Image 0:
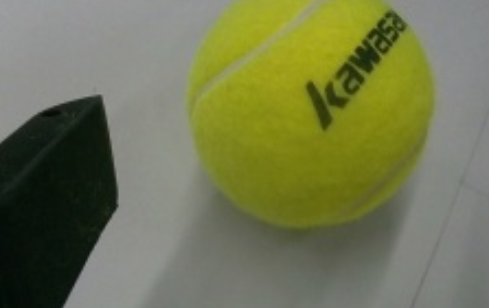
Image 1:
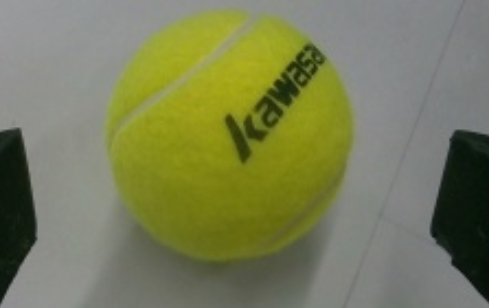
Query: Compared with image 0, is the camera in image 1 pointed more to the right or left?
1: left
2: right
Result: 2
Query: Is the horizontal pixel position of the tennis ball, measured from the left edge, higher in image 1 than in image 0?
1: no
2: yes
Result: 1
